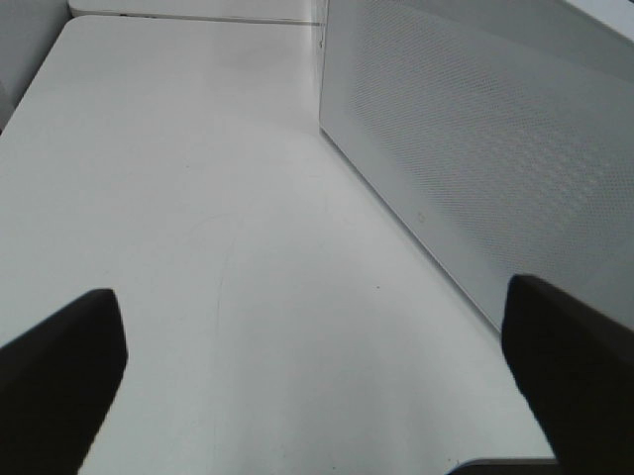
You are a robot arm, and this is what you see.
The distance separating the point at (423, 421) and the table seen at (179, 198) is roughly 292mm.
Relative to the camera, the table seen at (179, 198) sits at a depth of 475mm.
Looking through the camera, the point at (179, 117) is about 553mm away.
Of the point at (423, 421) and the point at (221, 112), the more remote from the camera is the point at (221, 112).
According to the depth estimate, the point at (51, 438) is 90mm from the camera.
